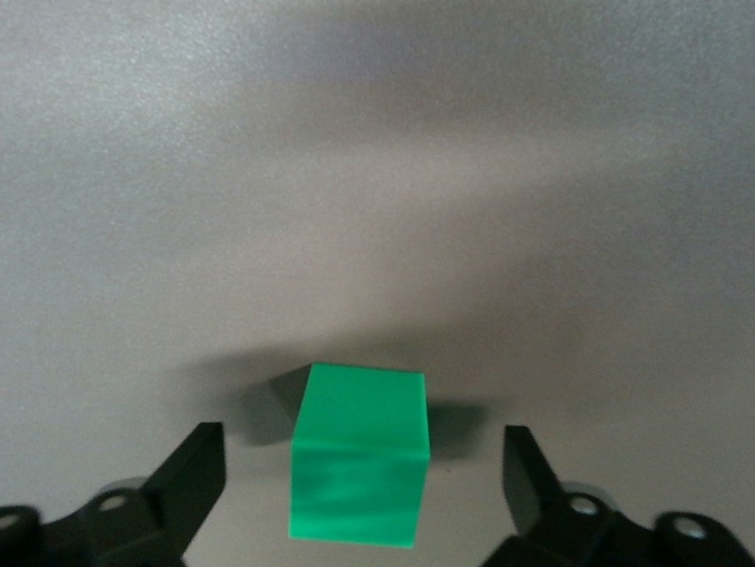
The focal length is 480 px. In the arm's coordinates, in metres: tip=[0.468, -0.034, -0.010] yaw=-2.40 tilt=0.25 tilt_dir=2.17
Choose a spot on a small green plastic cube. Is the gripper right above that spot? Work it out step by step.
Small green plastic cube: at (359, 468)
Going straight down, the gripper lands at: (364, 456)
Error right in the picture ~ 0.004 m
Error up in the picture ~ 0.029 m (as if seen from straight overhead; perspective puts the point's pixel below the landing spot)
Picture right, in the arm's axes = (cos(yaw), sin(yaw)) = (cos(-2.40), sin(-2.40)) = (-0.737, -0.675)
Picture up, in the arm's axes = (-sin(yaw), cos(yaw)) = (0.675, -0.737)
Move = error right * picture right + error up * picture up = 0.004 * (-0.737, -0.675) + 0.029 * (0.675, -0.737) = (0.017, -0.024) m
Goal = tip + move = (0.468, -0.034) + (0.017, -0.024) = (0.485, -0.058) m
Length of the move = sqrt(0.017**2 + (-0.024)**2) = 0.029 m
Lined up (within 0.02 m)? 0.029 >= 0.02, so no
